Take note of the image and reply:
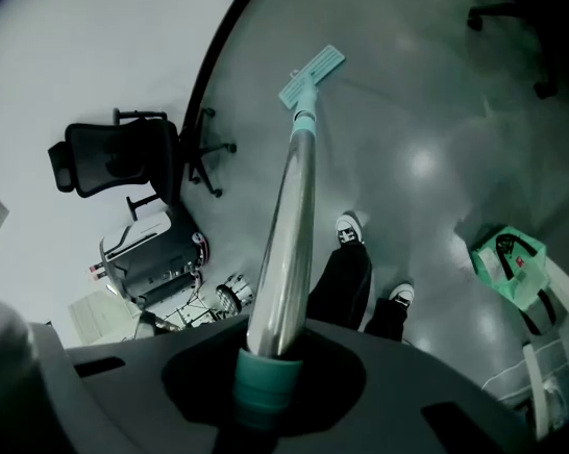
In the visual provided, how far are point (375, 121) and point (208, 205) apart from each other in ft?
4.525

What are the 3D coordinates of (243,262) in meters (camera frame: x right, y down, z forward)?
(-0.364, 0.320, 1.341)

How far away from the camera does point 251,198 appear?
103.7cm

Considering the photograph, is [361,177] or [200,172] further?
[200,172]

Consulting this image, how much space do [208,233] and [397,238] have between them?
1584 millimetres

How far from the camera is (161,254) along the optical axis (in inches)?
50.96

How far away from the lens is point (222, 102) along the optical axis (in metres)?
0.898

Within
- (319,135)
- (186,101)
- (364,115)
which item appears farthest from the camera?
(186,101)

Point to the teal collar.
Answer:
(268, 375)

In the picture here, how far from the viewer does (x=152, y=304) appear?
1.657 meters

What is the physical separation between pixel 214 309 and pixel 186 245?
1.465 metres

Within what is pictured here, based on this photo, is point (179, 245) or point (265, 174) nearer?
point (265, 174)

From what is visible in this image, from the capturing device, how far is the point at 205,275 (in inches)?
79.14

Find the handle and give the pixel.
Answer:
(286,228)

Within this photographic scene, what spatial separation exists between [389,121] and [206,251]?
1.859m

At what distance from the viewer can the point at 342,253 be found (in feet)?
2.105

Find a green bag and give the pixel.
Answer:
(509, 261)

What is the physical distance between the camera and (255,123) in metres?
0.832

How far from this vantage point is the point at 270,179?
90.8 cm

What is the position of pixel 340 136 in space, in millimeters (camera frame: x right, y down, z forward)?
(248, -396, 633)
